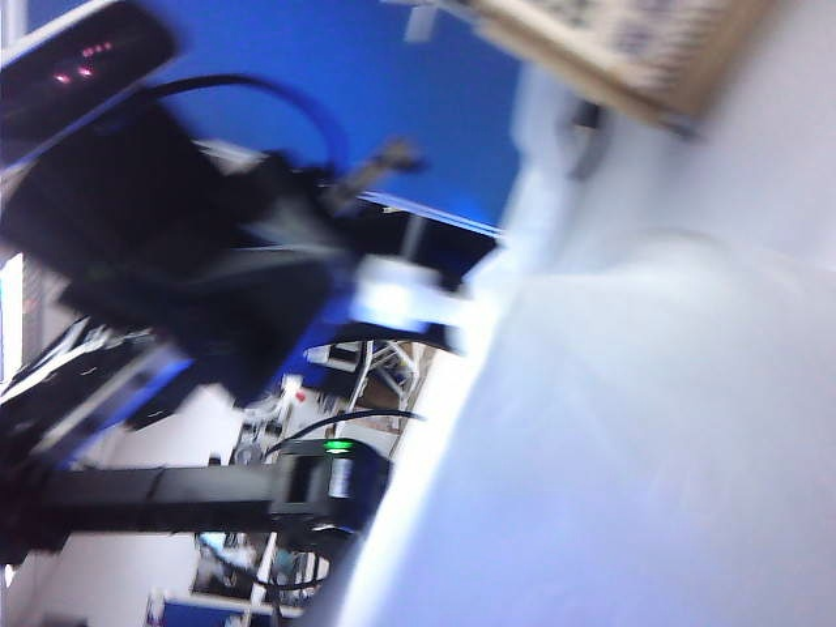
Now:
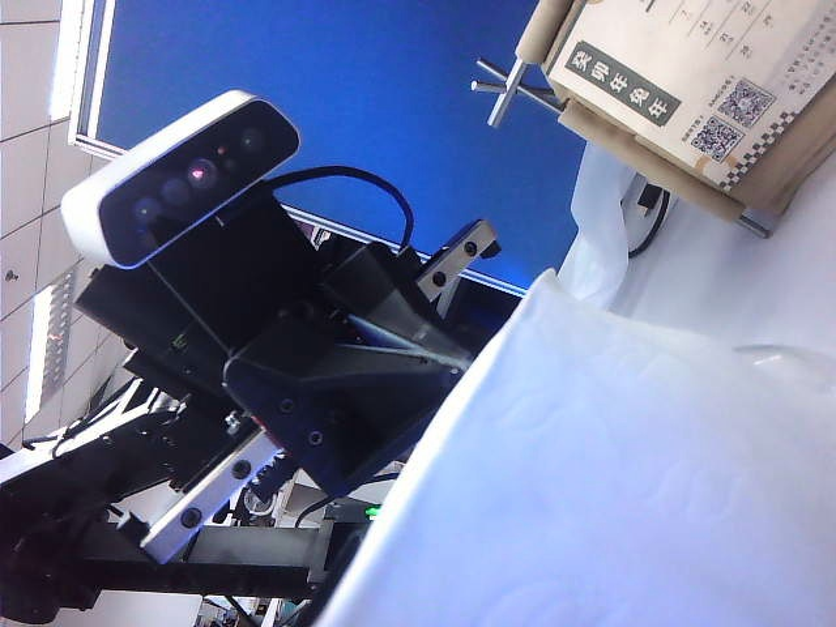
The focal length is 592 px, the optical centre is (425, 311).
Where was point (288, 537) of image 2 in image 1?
[248, 473]
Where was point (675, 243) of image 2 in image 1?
[607, 158]
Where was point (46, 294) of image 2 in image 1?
[13, 269]
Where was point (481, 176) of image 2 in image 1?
[420, 106]
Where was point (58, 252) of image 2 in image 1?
hidden
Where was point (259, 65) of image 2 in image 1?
out of view
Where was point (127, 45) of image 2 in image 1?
out of view
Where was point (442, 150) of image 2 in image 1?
[377, 81]
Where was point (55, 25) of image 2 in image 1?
out of view
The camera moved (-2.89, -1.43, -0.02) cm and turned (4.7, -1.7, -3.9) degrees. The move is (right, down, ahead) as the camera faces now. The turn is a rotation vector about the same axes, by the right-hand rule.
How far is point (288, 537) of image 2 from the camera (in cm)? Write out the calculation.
In image 1: (248, 473)
Lens distortion: small
Corrected for the turn = (248, 473) rotated by (-4.7, 1.7, 3.9) degrees = (250, 513)
Shift in x = 250 − 288 = -38 px
Pixels from centre = 250 − 425 = -175 px
Depth = (focal length × move right − pixels from centre × move ahead) ÷ shift = (592 × (-2.89) − (-175) × (-0.02)) ÷ (-38) = (-1710.88 − 3.5) ÷ (-38) = -1714.38 ÷ (-38) = 45.1 cm
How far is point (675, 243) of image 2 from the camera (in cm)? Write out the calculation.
In image 1: (607, 158)
Lens distortion: small
Corrected for the turn = (607, 158) rotated by (-4.7, 1.7, 3.9) degrees = (631, 221)
Shift in x = 631 − 675 = -44 px
Pixels from centre = 631 − 425 = 206 px
Depth = (focal length × move right − pixels from centre × move ahead) ÷ shift = (592 × (-2.89) − 206 × (-0.02)) ÷ (-44) = (-1710.88 − (-4.12)) ÷ (-44) = -1706.76 ÷ (-44) = 38.8 cm
